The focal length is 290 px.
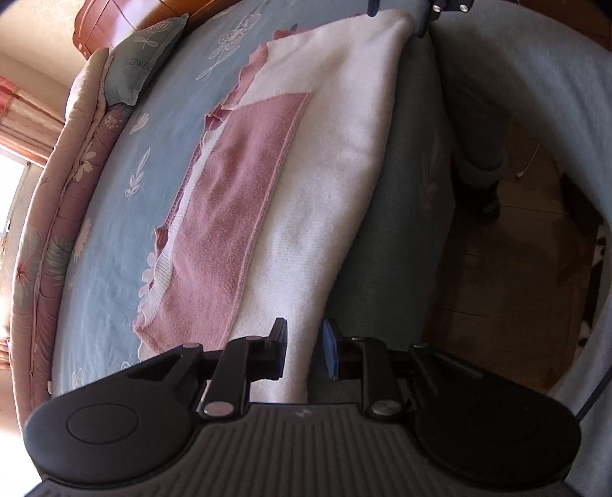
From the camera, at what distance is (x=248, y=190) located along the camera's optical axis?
25.1cm

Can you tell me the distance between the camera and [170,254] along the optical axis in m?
0.299

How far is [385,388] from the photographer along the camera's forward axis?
0.227 feet

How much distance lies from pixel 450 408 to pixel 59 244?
1.095 metres

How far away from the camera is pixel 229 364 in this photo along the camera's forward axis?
0.084 m

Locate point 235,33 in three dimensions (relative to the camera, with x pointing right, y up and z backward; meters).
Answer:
(-0.161, 0.537, -0.508)

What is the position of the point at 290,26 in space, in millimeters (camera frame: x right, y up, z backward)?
(-21, 395, -366)

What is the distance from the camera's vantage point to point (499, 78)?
0.225m

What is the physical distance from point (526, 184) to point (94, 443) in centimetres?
78.8

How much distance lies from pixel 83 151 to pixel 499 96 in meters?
1.164

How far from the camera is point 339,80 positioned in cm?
24.3

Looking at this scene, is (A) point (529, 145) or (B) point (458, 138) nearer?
(B) point (458, 138)

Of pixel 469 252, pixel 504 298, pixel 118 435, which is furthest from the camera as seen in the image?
pixel 469 252

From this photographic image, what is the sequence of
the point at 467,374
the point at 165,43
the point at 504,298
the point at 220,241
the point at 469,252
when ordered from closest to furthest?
the point at 467,374 → the point at 220,241 → the point at 504,298 → the point at 469,252 → the point at 165,43

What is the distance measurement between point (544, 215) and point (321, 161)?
60.4 centimetres

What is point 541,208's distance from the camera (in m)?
0.487

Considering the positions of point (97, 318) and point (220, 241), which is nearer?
point (220, 241)

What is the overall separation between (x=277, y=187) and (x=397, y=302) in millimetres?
136

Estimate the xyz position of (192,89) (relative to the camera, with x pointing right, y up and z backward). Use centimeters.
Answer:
(-23.4, 35.9, -49.7)

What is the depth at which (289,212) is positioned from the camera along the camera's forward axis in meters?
0.227

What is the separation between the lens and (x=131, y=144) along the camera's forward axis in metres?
0.627

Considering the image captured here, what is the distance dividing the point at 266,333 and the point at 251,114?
0.776 feet
